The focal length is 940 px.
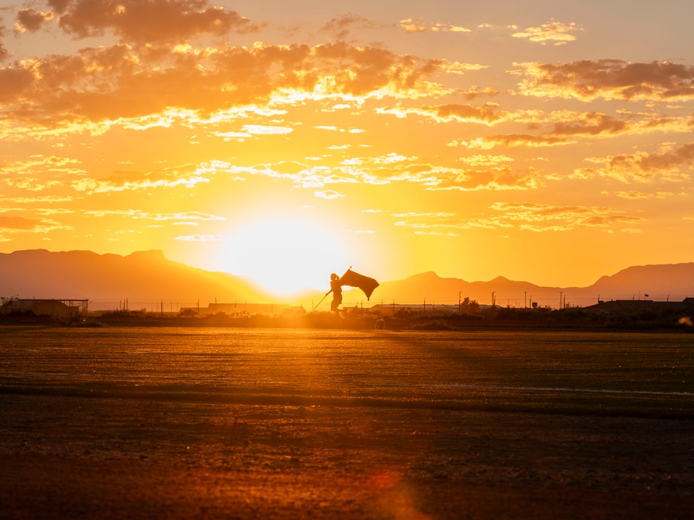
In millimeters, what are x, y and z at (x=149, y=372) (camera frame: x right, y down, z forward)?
(-4708, 2681, 22278)

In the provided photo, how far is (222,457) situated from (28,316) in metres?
66.6

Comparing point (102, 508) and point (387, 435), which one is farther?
point (387, 435)

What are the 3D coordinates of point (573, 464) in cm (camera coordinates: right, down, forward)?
(258, 233, 1076)

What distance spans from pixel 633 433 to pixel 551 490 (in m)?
4.34

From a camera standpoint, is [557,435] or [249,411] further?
[249,411]

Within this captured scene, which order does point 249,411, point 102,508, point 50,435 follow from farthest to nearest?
point 249,411
point 50,435
point 102,508

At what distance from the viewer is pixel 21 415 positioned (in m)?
14.6

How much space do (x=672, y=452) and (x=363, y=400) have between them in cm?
615

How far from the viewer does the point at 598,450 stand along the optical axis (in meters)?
11.8

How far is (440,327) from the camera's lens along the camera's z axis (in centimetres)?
5990

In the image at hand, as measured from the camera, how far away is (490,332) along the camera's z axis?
2085 inches

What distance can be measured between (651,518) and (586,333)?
4640cm

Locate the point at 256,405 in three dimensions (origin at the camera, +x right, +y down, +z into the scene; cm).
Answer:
(-156, 250, 1615)

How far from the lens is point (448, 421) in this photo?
14.3m

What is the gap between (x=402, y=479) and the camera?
991 cm

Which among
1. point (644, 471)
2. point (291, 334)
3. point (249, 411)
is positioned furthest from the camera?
point (291, 334)

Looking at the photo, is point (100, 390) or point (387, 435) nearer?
point (387, 435)

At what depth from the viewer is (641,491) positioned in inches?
369

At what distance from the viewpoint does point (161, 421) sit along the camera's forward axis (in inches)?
552

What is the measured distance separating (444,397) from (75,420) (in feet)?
21.8

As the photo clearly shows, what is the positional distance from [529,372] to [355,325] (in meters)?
40.4

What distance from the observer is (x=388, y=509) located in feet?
28.3
